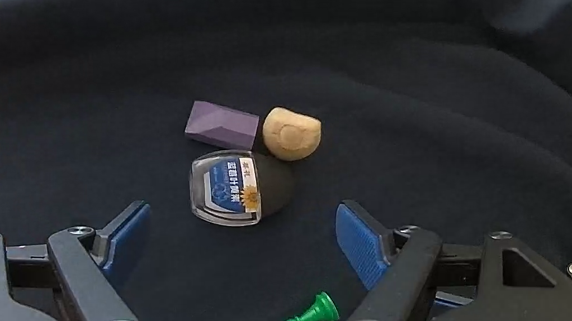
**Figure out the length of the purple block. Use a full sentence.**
End to end, the purple block spans about 38 millimetres.

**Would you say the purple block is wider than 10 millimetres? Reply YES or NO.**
YES

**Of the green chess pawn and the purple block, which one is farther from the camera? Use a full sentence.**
For the purple block versus the green chess pawn, the deeper object is the purple block.

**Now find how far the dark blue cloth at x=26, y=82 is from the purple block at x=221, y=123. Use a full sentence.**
The 3D distance between the purple block and the dark blue cloth comes to 114 millimetres.

